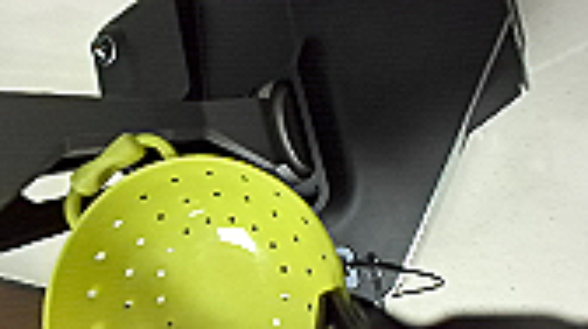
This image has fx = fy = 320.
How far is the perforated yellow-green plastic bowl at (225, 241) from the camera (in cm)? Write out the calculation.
True span ≈ 12.3 cm
Endpoints: (71, 241), (327, 241)
Span in the image = 327 - 71 = 256 px
Distance = focal length × true span / span in the image = 320 × 12.3 / 256 = 15.4 cm
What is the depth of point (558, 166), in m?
0.568
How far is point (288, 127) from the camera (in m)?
0.351
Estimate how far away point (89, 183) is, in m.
0.173
